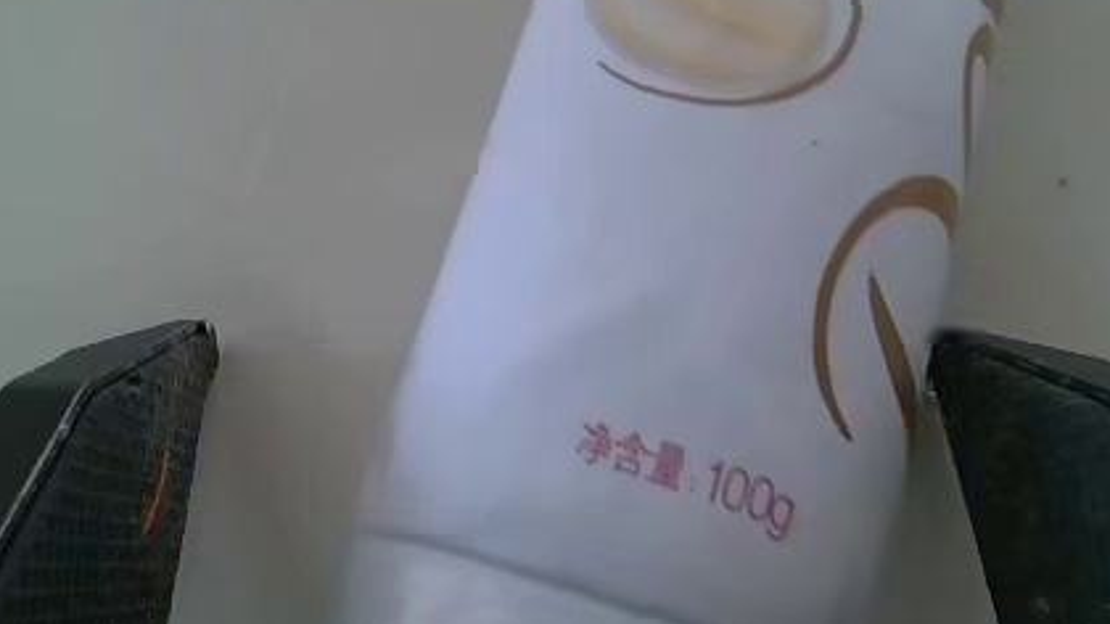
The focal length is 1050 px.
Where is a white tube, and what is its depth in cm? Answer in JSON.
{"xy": [632, 487], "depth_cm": 7.7}
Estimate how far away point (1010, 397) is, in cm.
8.7
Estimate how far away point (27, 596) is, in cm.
6.3
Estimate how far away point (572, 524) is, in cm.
7.6
